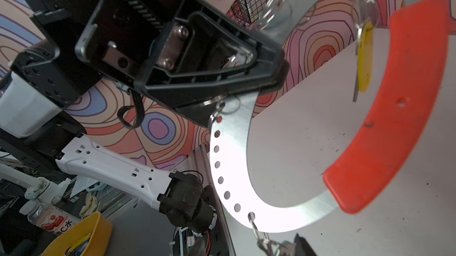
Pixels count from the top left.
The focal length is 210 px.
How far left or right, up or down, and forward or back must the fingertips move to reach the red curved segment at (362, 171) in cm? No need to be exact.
right by 4, up by 4, back by 0

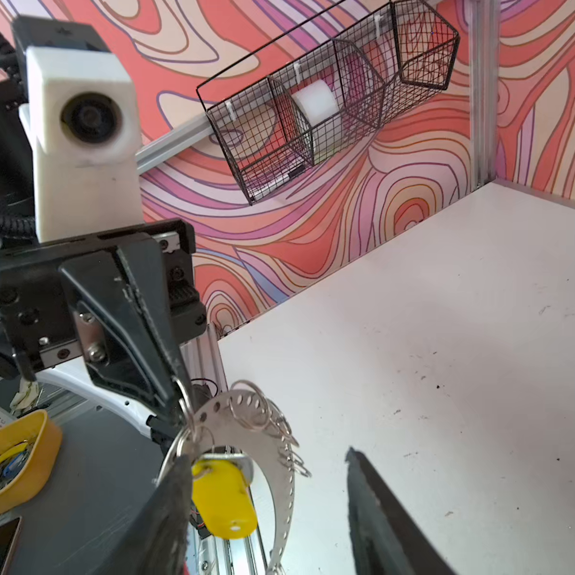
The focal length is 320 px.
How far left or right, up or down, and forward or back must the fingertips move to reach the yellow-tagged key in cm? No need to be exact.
left by 2, down by 3, forward by 2

